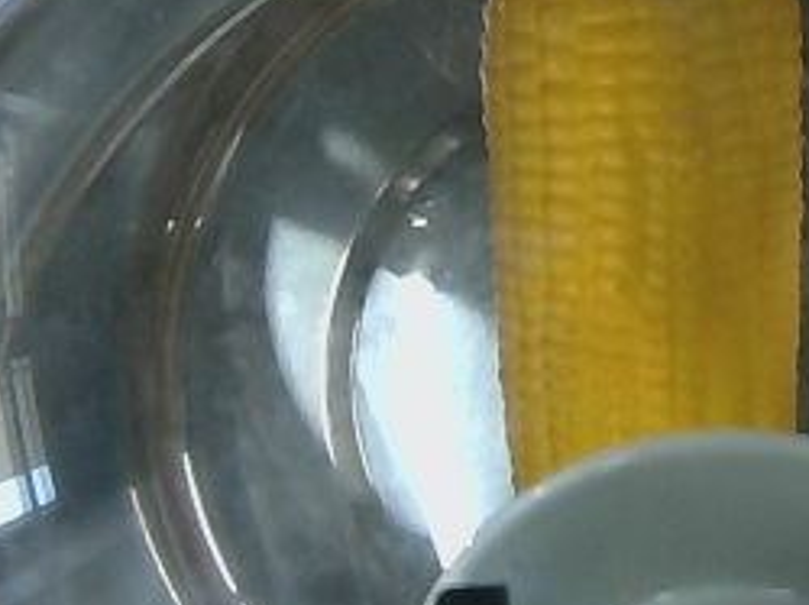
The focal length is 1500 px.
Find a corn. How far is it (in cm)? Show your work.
Position in the image: (642, 21)
Edge pixels: (493, 195), (800, 178)
Span in pixels = √((800 - 493)² + (195 - 178)²) = 307 px
Real span ≈ 4.9 cm
Distance = focal length · real span / span in pixels = 1500 · 4.9 / 307 = 23.9 cm
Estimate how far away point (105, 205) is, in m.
0.219
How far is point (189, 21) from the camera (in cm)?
19.6
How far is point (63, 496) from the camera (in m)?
0.233
